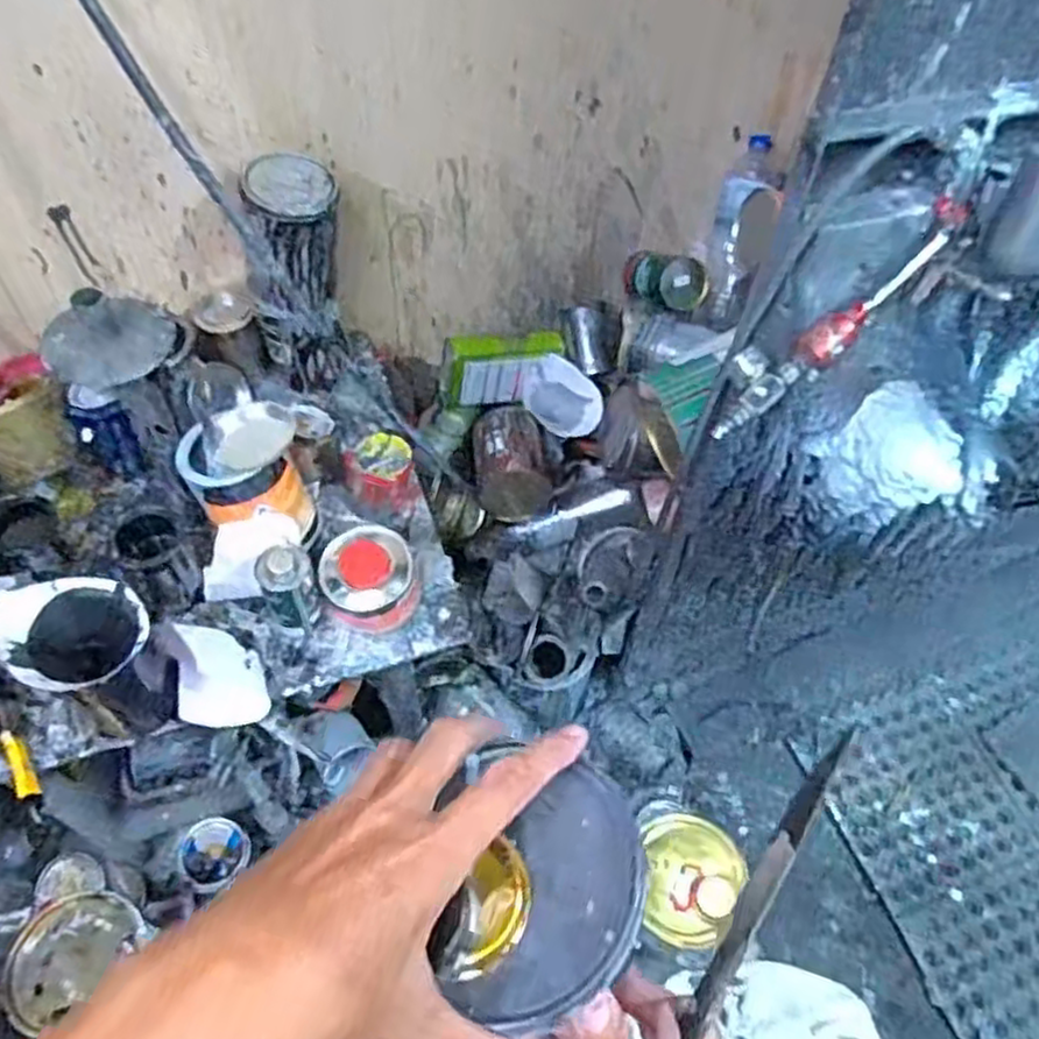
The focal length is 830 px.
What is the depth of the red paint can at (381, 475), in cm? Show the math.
Edge pixels: (380, 431), (380, 510)
Real size: about 9.3 cm
Size in pixels = 510 - 431 = 79 px
Depth = focal length * real size / size in pixels = 830 * 9.3 / 79 = 97.7 cm
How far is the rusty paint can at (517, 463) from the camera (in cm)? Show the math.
Edge pixels: (497, 407), (523, 519)
Real size: about 17.1 cm
Size in pixels = sqrt((523 - 497)^2 + (519 - 407)^2) = 115 px
Depth = focal length * real size / size in pixels = 830 * 17.1 / 115 = 123.4 cm
